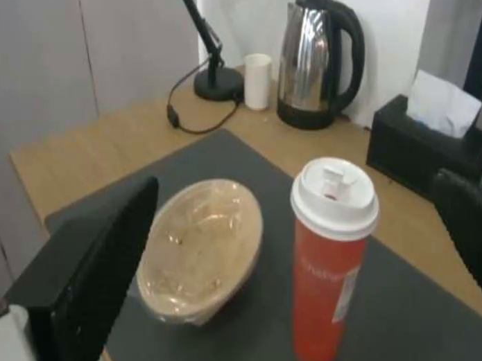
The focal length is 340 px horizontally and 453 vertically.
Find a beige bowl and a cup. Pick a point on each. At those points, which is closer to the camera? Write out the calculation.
Beige bowl: at (206, 235), depth ≈ 51.4 cm
Cup: at (333, 195), depth ≈ 32.7 cm
Comparison: 32.7 < 51.4
Answer: cup
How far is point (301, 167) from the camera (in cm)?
70.9
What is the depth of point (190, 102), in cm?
89.5
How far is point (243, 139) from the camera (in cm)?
77.4
